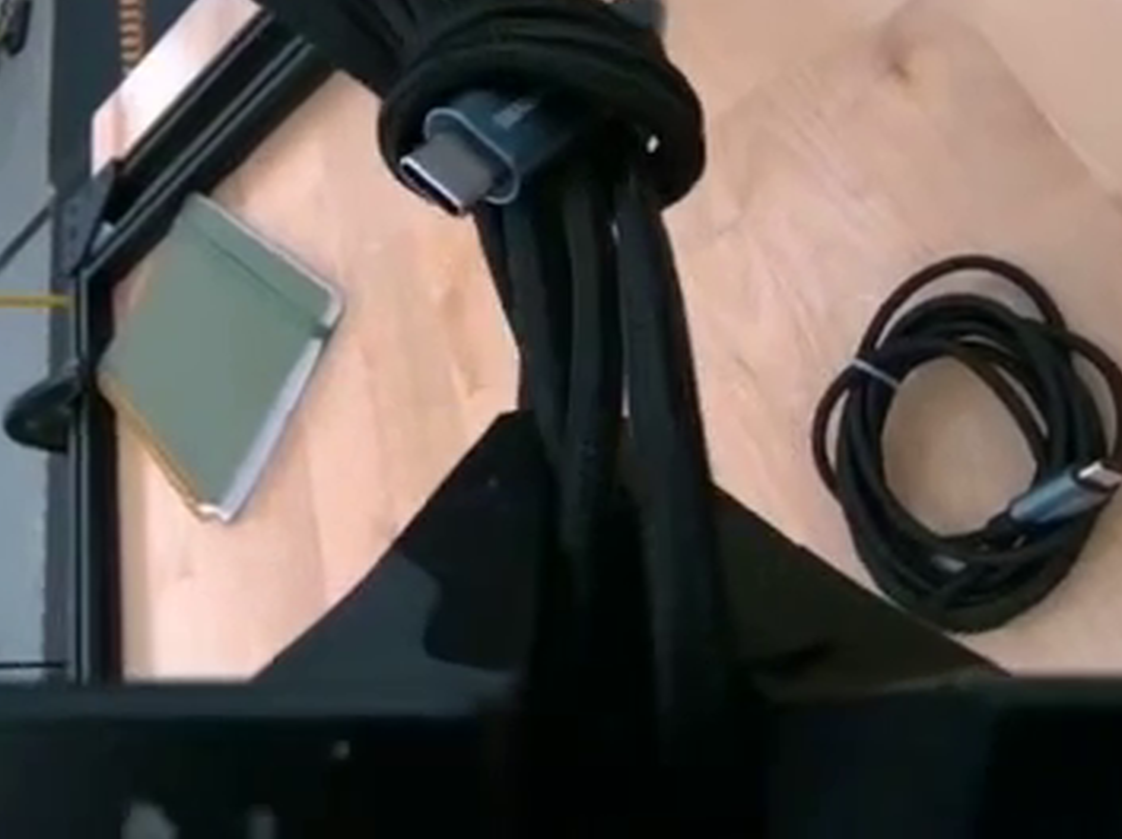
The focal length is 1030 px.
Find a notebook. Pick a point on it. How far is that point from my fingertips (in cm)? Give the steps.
Where the fingertips would meet: at (580, 459), depth ≈ 11.0 cm
Notebook: at (205, 370), depth ≈ 55.0 cm
Ahead = object depth − fingertip depth = 55.0 − 11.0 = 44.0 cm
Right of the fingertips ≈ -16.0 cm
Down from the fingertips ≈ 3.0 cm
Total distance = √(ahead² + right² + down²) = √(44.0² + (-16.0)² + 3.0²) = 46.9 cm
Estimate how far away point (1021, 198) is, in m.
0.30
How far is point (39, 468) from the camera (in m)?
2.51
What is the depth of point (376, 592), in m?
0.07
